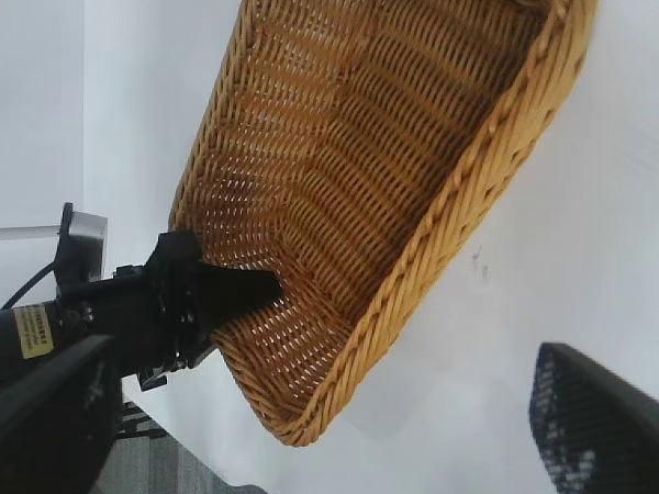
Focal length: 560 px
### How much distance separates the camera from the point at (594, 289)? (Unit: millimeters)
272 mm

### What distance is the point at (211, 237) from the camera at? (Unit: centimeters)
39.0 cm

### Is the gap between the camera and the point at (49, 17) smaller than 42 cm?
no

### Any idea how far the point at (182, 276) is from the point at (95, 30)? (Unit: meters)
0.498 m

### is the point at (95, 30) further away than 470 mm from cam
yes

